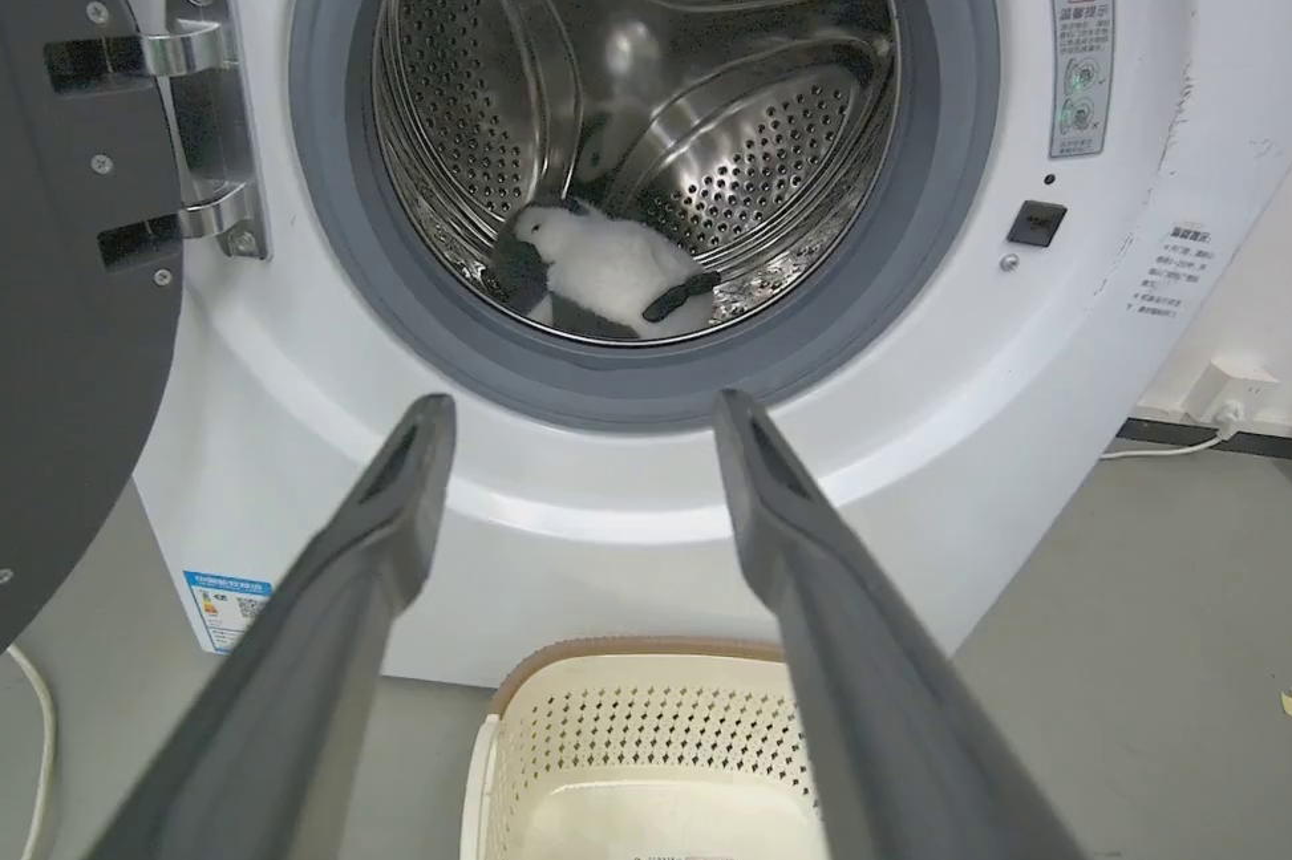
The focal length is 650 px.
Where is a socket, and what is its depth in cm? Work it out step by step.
Position in the image: (1234, 380)
Edge pixels: (1207, 424), (1251, 364)
Span in the image = √((1251 - 1207)² + (424 - 364)²) = 74 px
Real span ≈ 10.6 cm
Depth = focal length · real span / span in the image = 650 · 10.6 / 74 = 93.1 cm
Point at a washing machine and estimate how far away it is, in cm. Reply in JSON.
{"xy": [165, 141], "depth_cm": 27.8}
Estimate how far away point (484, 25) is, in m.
0.632
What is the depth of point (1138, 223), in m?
0.299
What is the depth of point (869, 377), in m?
0.378
